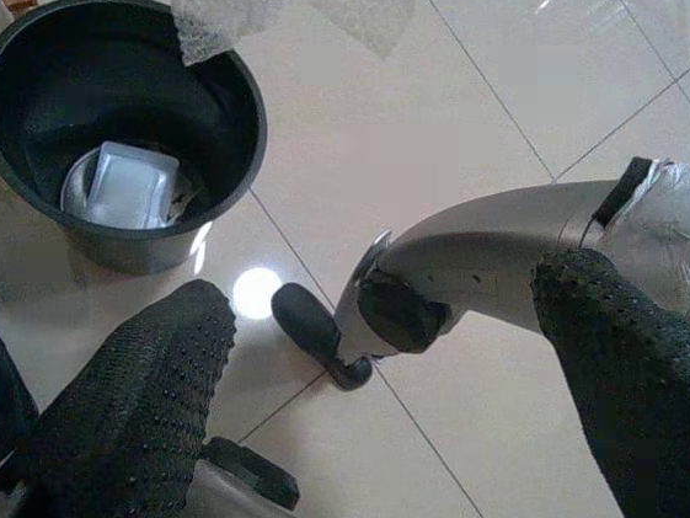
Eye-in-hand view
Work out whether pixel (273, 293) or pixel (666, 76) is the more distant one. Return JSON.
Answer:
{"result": "pixel (666, 76)"}
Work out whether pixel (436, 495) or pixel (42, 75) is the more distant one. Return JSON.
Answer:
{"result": "pixel (436, 495)"}
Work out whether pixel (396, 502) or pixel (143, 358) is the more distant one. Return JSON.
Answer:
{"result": "pixel (396, 502)"}
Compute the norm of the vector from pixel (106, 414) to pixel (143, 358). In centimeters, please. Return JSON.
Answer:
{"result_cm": 0.9}
